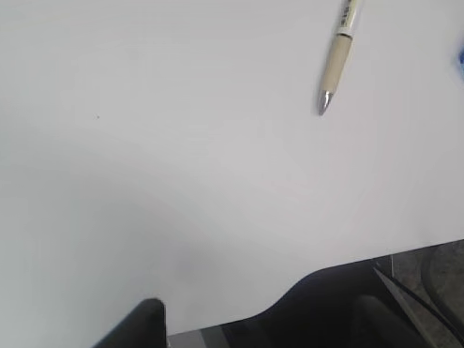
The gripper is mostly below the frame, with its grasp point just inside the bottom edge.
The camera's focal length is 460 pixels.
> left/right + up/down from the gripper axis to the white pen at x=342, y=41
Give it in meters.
right by 0.059, up by 0.067
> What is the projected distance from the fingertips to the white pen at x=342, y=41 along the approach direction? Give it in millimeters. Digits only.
234
